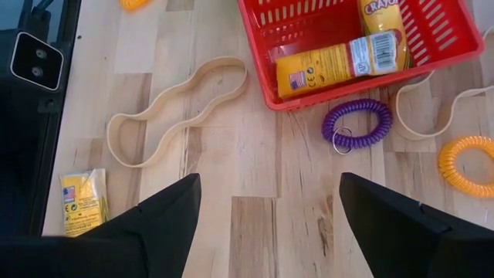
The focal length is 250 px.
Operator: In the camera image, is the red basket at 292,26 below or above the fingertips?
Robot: Above
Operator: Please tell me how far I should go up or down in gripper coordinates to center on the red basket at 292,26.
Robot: 7.3 cm up
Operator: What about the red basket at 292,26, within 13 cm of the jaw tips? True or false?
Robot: False
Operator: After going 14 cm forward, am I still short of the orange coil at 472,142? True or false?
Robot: False
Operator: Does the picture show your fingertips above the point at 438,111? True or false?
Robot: False
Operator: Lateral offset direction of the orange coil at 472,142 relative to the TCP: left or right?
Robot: right
